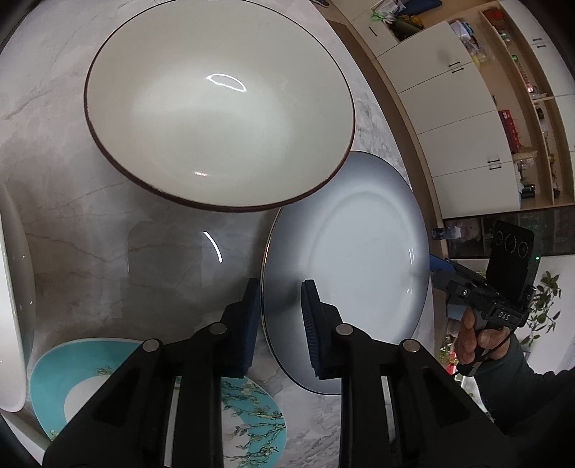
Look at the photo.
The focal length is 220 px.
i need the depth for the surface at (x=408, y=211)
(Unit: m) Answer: 0.229 metres
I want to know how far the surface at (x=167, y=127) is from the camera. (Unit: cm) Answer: 13.8 centimetres
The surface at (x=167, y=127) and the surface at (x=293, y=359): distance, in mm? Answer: 200 millimetres
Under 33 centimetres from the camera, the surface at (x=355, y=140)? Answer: Yes
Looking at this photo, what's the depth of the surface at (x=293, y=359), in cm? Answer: 15.0 centimetres
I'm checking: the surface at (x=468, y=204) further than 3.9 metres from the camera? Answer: No
